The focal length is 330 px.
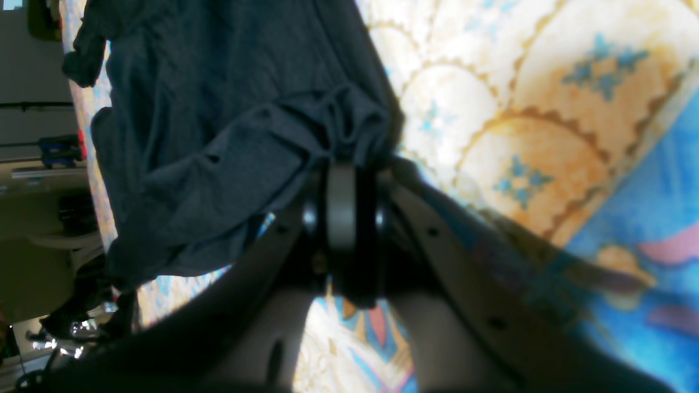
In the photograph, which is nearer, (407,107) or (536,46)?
(536,46)

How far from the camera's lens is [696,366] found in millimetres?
67

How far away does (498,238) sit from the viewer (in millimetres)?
94

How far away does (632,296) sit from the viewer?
7.3 cm

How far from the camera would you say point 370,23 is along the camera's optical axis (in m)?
0.115

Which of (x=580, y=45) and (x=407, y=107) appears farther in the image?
(x=407, y=107)

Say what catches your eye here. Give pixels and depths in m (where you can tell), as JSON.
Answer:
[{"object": "t-shirt", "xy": [222, 102]}, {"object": "table", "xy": [571, 102], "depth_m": 0.076}]

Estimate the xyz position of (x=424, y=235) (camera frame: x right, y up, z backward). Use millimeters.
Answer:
(18, -10, -80)

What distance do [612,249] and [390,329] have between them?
3.20 inches

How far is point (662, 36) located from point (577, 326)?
0.067 m

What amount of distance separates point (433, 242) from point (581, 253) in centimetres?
3.7

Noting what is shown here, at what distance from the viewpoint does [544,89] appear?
0.080 meters

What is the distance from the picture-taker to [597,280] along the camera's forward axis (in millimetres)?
77

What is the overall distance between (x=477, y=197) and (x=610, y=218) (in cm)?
3.2

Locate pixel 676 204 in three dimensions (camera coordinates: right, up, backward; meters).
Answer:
(0.067, -0.002, -0.065)

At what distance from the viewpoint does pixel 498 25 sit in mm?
85

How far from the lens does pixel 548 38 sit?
78mm
